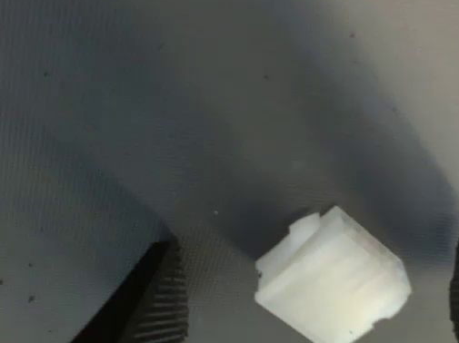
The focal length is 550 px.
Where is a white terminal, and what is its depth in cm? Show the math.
Location: (330, 279)
Edge pixels: (282, 241), (376, 320)
Span in pixels = √((376 − 282)² + (320 − 241)²) = 123 px
Actual span ≈ 2.5 cm
Depth = focal length × actual span ÷ span in pixels = 550 × 2.5 ÷ 123 = 11.2 cm
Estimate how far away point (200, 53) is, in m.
0.094
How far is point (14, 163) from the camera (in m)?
0.100
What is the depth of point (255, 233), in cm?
11.4
